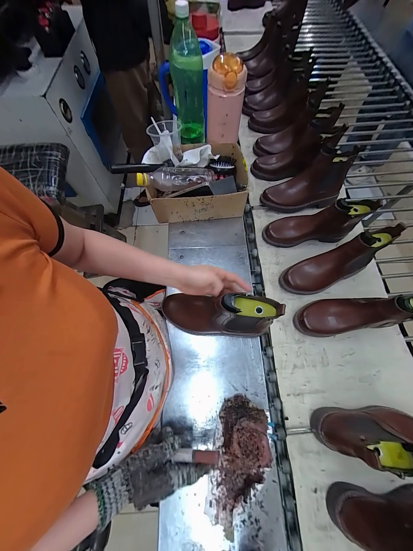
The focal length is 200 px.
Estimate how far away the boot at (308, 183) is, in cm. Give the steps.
Edge pixels: (269, 209), (357, 147)
Real span ≈ 33.2 cm
Span in the image = √((357 - 269)² + (209 - 147)²) = 108 px
Depth = focal length × real span / span in the image = 200 × 33.2 / 108 = 61.5 cm
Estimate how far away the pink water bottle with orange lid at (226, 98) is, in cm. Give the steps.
Edge pixels: (227, 52), (225, 143)
Real span ≈ 24.5 cm
Span in the image = √((227 - 225)² + (143 - 52)²) = 91 px
Depth = focal length × real span / span in the image = 200 × 24.5 / 91 = 53.8 cm
